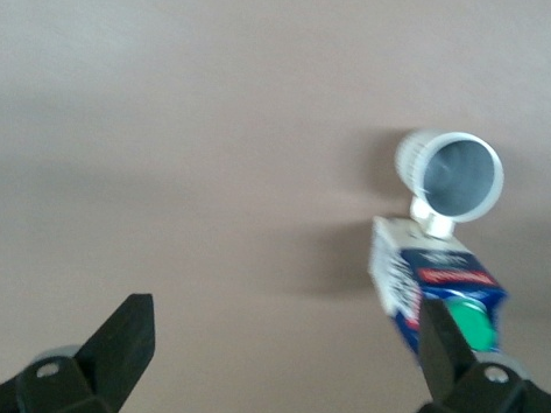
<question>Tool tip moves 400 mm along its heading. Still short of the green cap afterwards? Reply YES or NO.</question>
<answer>NO.</answer>
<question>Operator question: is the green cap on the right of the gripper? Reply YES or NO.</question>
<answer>YES.</answer>
